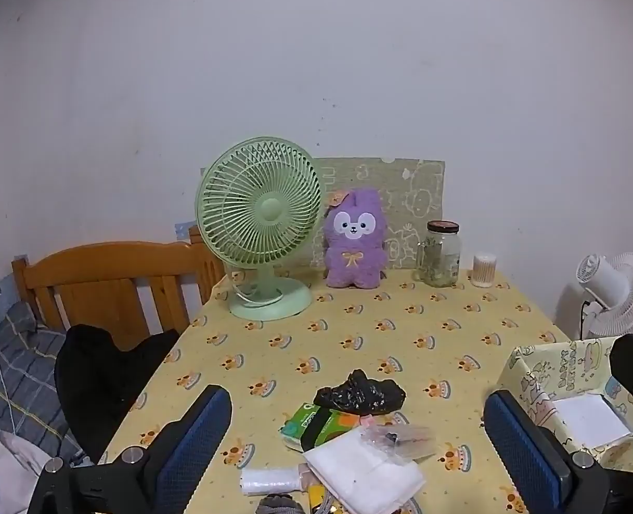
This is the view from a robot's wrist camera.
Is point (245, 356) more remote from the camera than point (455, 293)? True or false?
false
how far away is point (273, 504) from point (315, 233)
63.3 centimeters
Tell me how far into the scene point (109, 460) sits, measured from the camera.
26.1 centimeters
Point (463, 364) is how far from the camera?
40.9 centimeters
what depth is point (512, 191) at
70.1 centimeters
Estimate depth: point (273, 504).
19.9 centimeters
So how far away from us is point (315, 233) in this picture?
77.9 centimeters
